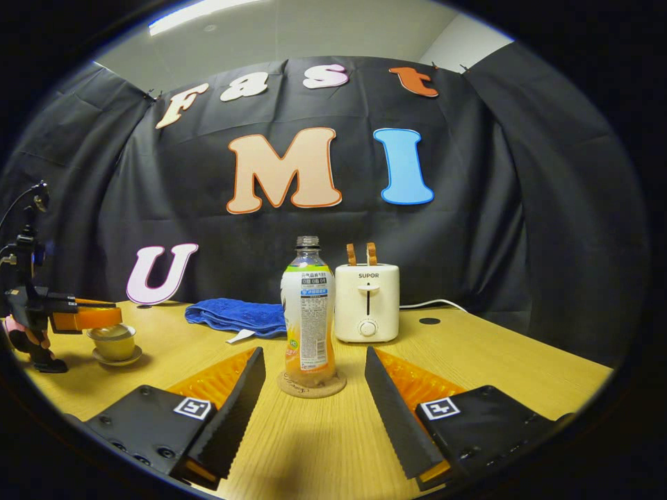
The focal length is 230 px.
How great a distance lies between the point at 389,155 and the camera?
69.8 centimetres

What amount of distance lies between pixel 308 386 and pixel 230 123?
3.496 feet

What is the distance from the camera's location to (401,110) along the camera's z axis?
2.357ft

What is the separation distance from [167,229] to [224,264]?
343 millimetres

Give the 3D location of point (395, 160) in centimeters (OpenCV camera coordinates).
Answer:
(21.7, -35.1, 69.4)

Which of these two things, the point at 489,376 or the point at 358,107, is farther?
the point at 358,107

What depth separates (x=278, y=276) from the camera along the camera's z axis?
76.4cm

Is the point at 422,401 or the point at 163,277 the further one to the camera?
the point at 163,277

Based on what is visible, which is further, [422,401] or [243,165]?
[243,165]

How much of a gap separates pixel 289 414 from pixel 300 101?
3.698ft

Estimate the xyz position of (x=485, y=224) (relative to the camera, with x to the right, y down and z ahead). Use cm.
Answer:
(52.6, -10.2, 64.3)

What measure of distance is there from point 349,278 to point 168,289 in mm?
743

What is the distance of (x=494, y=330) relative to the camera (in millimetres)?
399

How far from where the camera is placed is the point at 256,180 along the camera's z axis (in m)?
0.752

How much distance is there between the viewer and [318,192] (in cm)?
72.4

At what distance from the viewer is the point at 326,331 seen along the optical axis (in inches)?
10.05

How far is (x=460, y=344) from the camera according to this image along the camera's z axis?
361 millimetres
